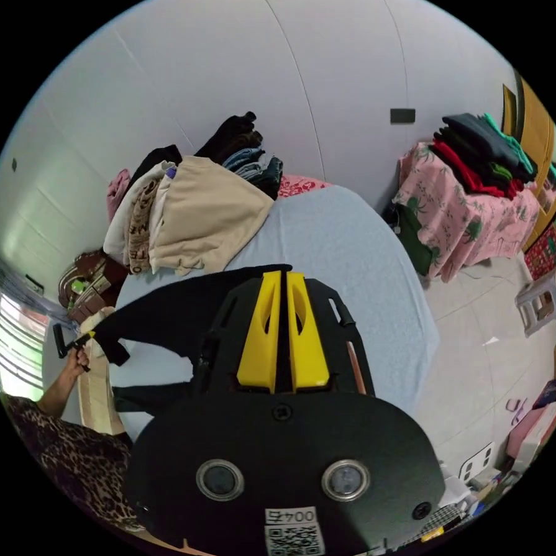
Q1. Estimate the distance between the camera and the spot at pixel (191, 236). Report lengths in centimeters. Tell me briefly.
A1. I'd say 55.6 cm.

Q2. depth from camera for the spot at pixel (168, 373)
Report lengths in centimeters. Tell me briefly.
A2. It's 46.8 cm away.

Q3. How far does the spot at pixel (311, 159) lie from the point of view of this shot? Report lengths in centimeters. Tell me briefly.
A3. Somewhere near 84.9 cm.

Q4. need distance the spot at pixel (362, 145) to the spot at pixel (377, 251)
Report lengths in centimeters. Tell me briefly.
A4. Just about 82.7 cm.

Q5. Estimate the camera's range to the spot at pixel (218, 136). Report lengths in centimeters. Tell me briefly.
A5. Estimated at 44.6 cm.

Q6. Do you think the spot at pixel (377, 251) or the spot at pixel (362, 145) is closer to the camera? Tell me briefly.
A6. The closer one is the spot at pixel (377, 251).

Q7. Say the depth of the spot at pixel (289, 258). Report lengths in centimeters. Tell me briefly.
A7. The spot at pixel (289, 258) sits about 50.1 cm away.

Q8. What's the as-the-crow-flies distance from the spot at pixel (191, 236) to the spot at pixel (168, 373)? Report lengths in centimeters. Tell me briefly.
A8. Estimated: 47.9 cm.

